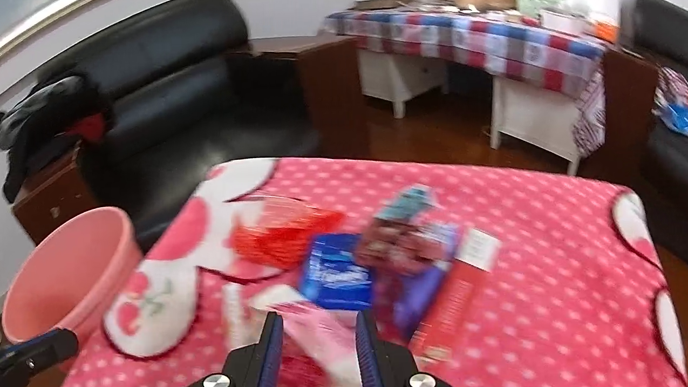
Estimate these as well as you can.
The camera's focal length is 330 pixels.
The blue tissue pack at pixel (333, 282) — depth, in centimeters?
Roughly 23.2 centimeters.
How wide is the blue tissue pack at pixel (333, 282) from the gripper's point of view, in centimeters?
Roughly 5.0 centimeters.
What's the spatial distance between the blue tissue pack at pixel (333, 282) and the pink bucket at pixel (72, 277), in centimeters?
Roughly 41.5 centimeters.
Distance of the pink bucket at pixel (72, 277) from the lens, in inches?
Roughly 15.7 inches.
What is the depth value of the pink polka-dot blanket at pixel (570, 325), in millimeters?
Roughly 186 millimeters.
